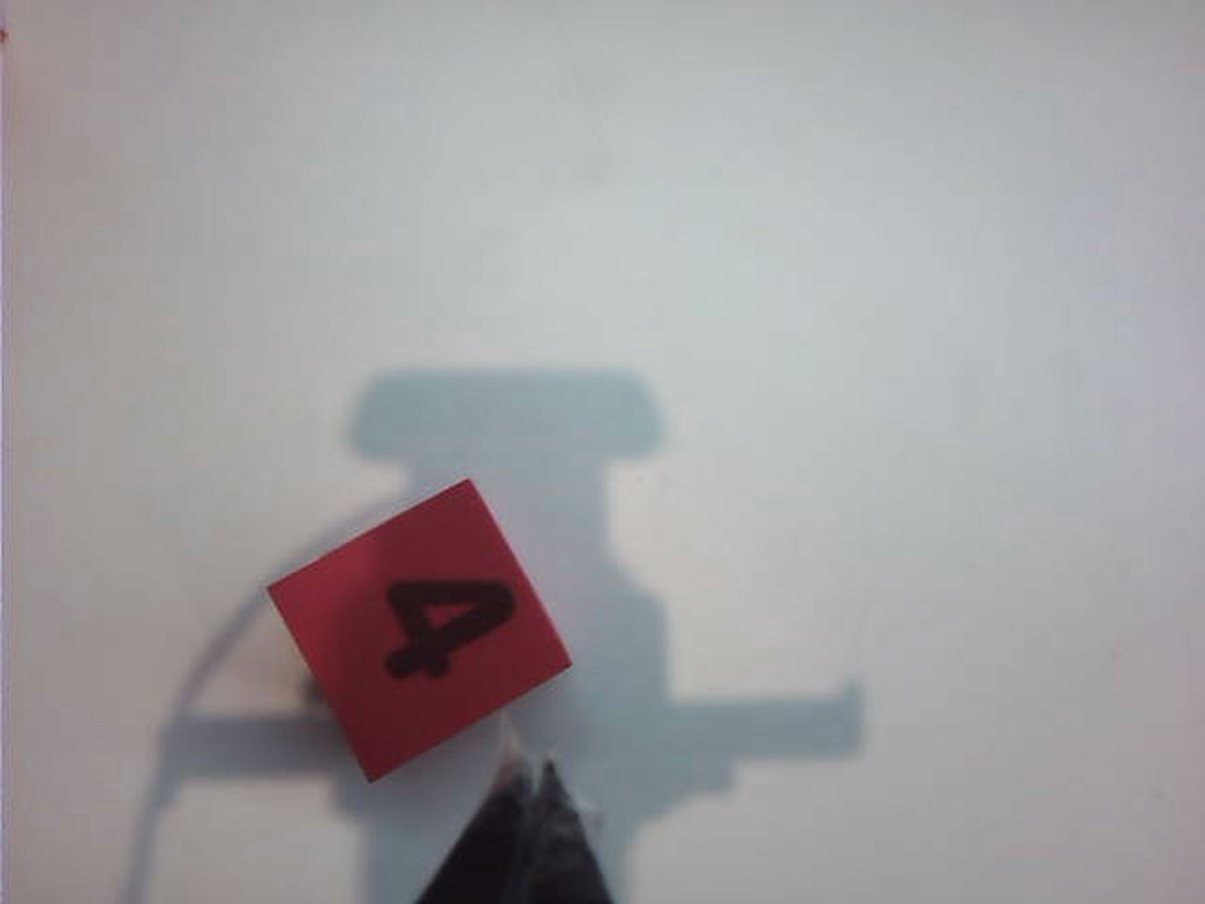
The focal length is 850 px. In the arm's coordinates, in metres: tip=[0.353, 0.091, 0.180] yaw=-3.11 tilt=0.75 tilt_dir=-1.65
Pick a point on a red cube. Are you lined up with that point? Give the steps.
Red cube: pixel (420, 626)
Spot straight below the gripper: (533, 696)
Gap right in the image ≈ -0.026 m
Gap up in the image ≈ 0.015 m
Image right, in the arm's axes = (cos(yaw), sin(yaw)) = (cos(-3.11), sin(-3.11)) = (-1.000, -0.032)
Image up, in the arm's axes = (-sin(yaw), cos(yaw)) = (0.032, -1.000)
Move = gap right × image right + gap up × image up = -0.026 × (-1.000, -0.032) + 0.015 × (0.032, -1.000) = (0.026, -0.014) m
Target = tip + move = (0.353, 0.091) + (0.026, -0.014) = (0.379, 0.077) m
Distance to move = √(0.026² + (-0.014)²) = 0.030 m
Lined up (within 0.02 m)? 0.030 ≥ 0.02, so no
